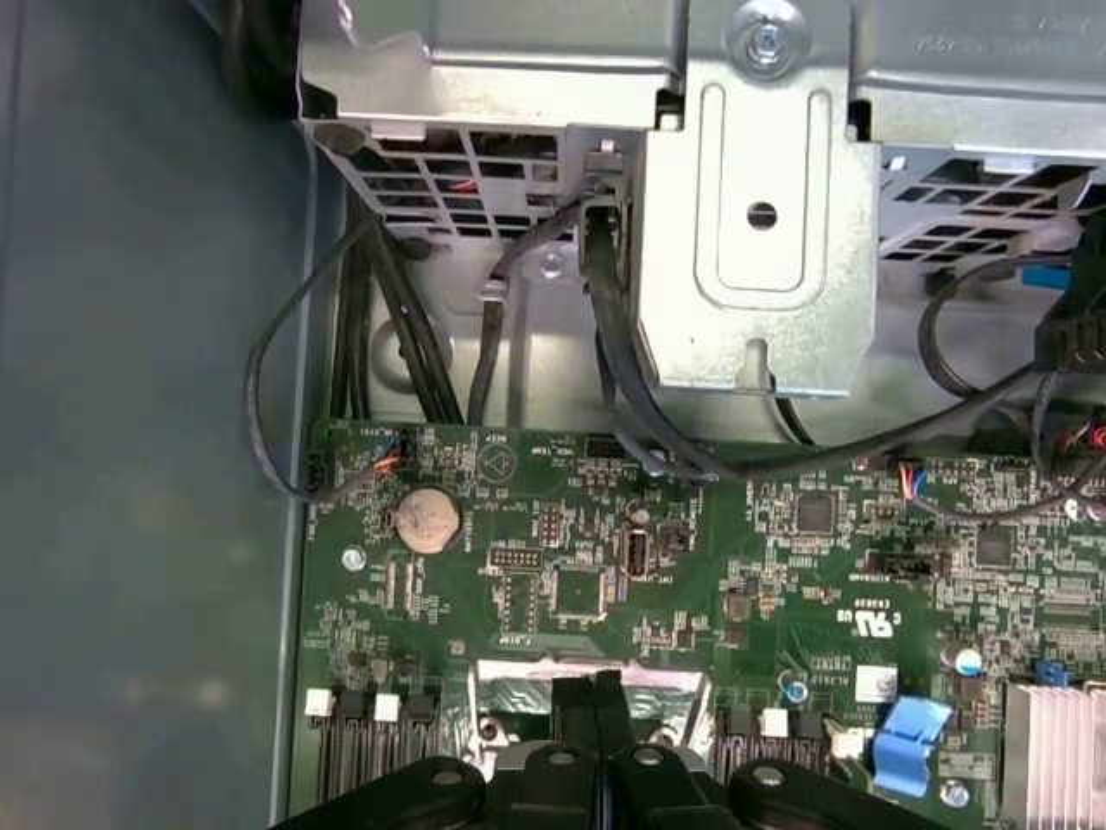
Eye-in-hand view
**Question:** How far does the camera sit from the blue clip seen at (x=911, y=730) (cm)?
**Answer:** Maybe 21.2 cm.

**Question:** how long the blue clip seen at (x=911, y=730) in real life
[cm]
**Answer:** It comes to about 3.0 cm.

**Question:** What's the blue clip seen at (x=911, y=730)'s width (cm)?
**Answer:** 1.6 cm wide.

